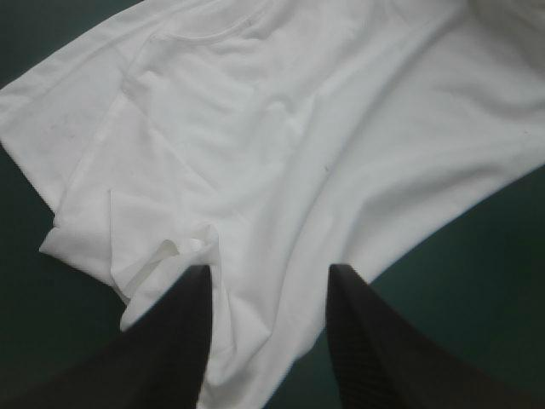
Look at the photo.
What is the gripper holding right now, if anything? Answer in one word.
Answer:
Nothing
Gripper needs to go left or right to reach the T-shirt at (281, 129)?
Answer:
Right.
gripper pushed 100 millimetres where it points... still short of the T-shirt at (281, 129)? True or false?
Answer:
True.
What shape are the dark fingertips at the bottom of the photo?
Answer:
They are narrow and tapered, with blunt tips.
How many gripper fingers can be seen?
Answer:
Two gripper fingers can be seen.
